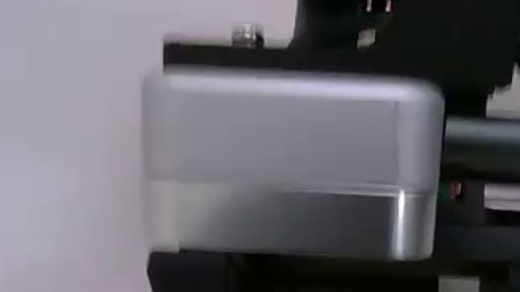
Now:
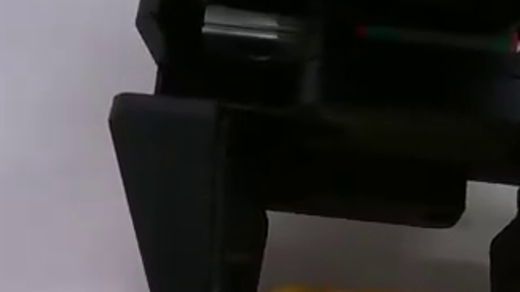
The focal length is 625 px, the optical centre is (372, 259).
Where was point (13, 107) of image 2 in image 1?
[69, 208]
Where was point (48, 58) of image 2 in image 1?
[96, 161]
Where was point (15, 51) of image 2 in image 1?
[69, 157]
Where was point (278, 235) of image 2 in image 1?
out of view
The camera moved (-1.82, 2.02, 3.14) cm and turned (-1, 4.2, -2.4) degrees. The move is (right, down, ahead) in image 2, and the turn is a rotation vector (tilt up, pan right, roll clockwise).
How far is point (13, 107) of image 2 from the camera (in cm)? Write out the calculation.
Same point in image 1: (69, 208)
Lens distortion: small
Without the rotation = (69, 208) rotated by (1, -4.2, 2.4) degrees = (12, 181)
Parallax in y = 181 - 107 = 74 px
Pixels from centre = 181 - 259 = -78 px
Depth = (focal length × move down - pixels from centre × move ahead) / parallax = (625 × 2.02 - (-78) × 3.14) / 74 = (1262.5 - (-244.92)) / 74 = 1507.42 / 74 = 20.4 cm
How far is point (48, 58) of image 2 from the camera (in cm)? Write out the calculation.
Same point in image 1: (96, 161)
Lens distortion: small
Without the rotation = (96, 161) rotated by (1, -4.2, 2.4) degrees = (43, 133)
Parallax in y = 133 - 58 = 75 px
Pixels from centre = 133 - 259 = -126 px
Depth = (focal length × move down - pixels from centre × move ahead) / parallax = (625 × 2.02 - (-126) × 3.14) / 75 = (1262.5 - (-395.64)) / 75 = 1658.14 / 75 = 22.1 cm
